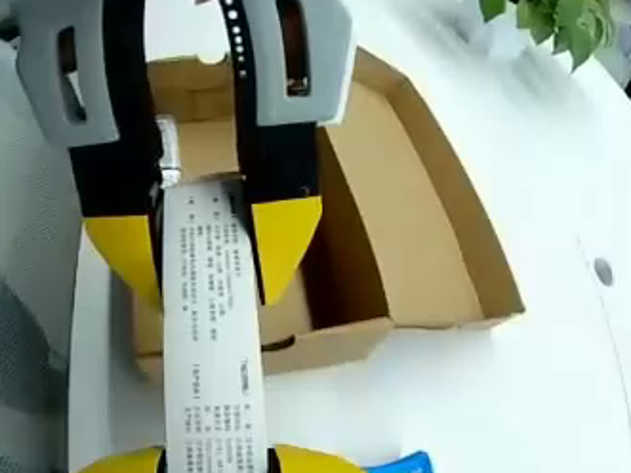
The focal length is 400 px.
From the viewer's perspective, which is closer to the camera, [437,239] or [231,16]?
[231,16]

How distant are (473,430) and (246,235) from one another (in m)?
0.284

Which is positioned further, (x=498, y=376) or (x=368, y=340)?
(x=498, y=376)

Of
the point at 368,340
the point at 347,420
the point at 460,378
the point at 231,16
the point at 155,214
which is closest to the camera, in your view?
the point at 231,16

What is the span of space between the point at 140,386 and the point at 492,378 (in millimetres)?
303

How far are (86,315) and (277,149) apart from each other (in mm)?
268

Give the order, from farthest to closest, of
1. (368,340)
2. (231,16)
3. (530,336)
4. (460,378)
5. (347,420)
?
(530,336) → (460,378) → (347,420) → (368,340) → (231,16)

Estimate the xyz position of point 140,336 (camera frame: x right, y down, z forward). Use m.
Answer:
(-0.099, 0.057, 0.209)

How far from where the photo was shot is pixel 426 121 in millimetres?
431

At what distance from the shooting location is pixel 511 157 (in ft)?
1.628

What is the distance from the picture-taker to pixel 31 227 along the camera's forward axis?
304mm

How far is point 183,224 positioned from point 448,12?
855 millimetres

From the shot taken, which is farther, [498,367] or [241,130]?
[498,367]

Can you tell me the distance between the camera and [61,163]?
0.367 m

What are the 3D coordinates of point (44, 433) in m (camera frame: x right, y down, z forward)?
(-0.207, 0.157, 0.235)

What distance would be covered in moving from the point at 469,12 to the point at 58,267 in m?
0.775

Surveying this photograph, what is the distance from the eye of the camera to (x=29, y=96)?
0.279 ft

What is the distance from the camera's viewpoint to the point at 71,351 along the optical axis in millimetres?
270

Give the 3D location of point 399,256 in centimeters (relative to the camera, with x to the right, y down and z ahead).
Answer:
(6.1, 1.3, 28.4)

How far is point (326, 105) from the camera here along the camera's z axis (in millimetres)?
106

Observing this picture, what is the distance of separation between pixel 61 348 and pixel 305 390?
21.9 centimetres

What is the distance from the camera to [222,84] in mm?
390

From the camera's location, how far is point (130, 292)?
0.308 meters
